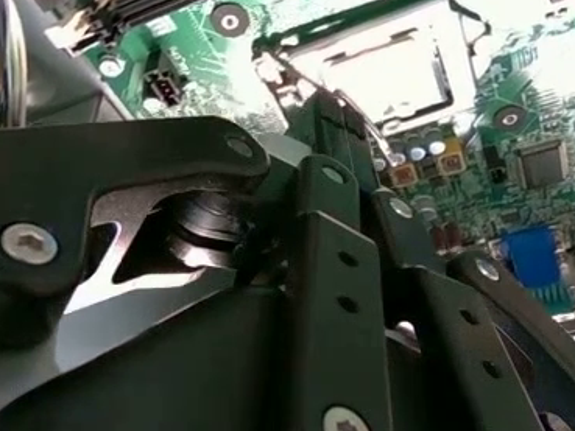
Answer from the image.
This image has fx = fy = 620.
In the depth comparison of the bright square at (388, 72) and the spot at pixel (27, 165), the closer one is the spot at pixel (27, 165).
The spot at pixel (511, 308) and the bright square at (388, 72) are 10.7 centimeters apart.
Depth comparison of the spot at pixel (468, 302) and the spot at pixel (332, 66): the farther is the spot at pixel (332, 66).
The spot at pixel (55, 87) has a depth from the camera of 22.1 centimeters.
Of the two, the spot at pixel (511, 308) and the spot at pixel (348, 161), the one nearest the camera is the spot at pixel (511, 308).
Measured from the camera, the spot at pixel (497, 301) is 11.6 centimeters away.
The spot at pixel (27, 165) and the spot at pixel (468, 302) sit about 7.1 centimeters from each other.
